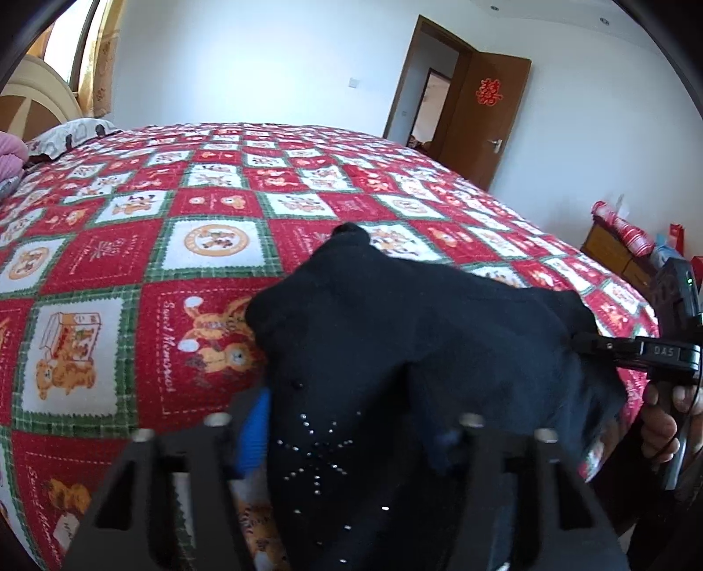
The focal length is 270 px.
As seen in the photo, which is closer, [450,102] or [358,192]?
[358,192]

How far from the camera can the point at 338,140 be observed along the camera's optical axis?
0.89 m

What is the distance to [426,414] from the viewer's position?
0.08 meters

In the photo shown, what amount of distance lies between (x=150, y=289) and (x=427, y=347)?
0.521ft

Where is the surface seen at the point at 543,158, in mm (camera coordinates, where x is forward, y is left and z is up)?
(1646, -1784, 1255)

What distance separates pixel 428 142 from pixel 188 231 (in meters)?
4.82

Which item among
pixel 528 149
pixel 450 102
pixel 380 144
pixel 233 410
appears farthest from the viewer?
pixel 450 102

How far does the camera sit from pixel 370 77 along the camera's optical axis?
183.8 centimetres

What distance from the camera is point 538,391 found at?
0.385 feet

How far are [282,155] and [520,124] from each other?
2.58 m

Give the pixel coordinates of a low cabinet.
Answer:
[616,250]

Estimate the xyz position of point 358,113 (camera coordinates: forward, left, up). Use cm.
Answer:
(208.9, -14.4, 175.1)

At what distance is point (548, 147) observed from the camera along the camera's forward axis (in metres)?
1.56

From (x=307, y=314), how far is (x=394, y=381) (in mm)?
45

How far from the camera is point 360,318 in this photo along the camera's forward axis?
11.1cm

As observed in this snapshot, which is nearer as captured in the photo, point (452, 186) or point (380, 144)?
point (452, 186)

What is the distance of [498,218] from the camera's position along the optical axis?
1.664ft

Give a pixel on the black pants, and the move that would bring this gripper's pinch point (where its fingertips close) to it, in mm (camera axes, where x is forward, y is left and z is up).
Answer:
(395, 351), offset (-23, -21, 14)

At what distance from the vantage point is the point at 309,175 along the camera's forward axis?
42.7cm

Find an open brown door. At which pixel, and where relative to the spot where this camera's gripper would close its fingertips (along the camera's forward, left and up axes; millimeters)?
(483, 118), offset (1888, -1435, 1892)
